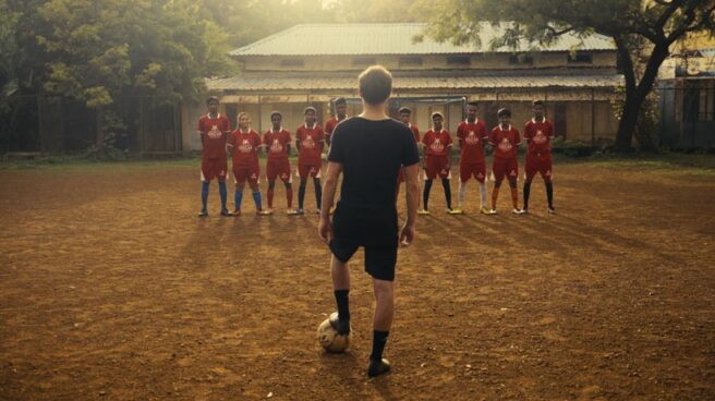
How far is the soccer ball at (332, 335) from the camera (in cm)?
516.4
